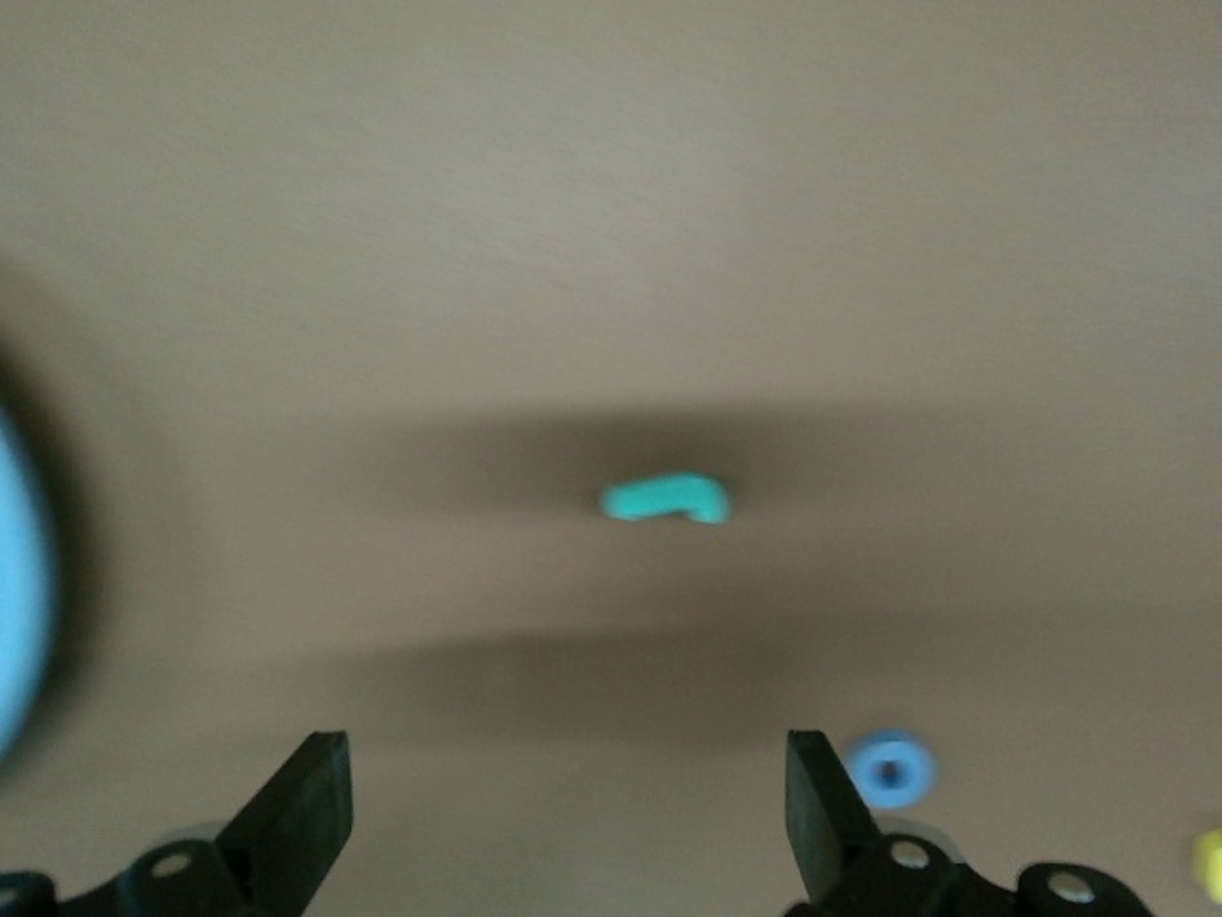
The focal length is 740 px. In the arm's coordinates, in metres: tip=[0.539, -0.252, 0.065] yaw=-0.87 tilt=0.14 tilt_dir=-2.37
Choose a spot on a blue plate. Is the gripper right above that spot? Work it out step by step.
Blue plate: at (27, 549)
Going straight down, the gripper lands at: (581, 611)
Gap right in the image ≈ -0.150 m
Gap up in the image ≈ 0.033 m
Image right, in the arm's axes = (cos(yaw), sin(yaw)) = (cos(-0.87), sin(-0.87)) = (0.645, -0.764)
Image up, in the arm's axes = (-sin(yaw), cos(yaw)) = (0.764, 0.645)
Move = gap right × image right + gap up × image up = -0.150 × (0.645, -0.764) + 0.033 × (0.764, 0.645) = (-0.072, 0.136) m
Goal = tip + move = (0.539, -0.252) + (-0.072, 0.136) = (0.467, -0.116) m
Length of the move = √((-0.072)² + 0.136²) = 0.154 m
Lined up (within 0.02 m)? 0.154 ≥ 0.02, so no
